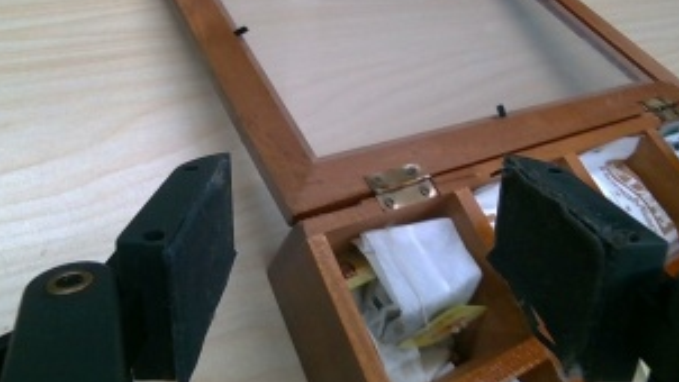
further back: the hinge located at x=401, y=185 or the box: box
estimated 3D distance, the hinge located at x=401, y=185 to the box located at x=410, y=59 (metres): 0.136
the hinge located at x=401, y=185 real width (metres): 0.014
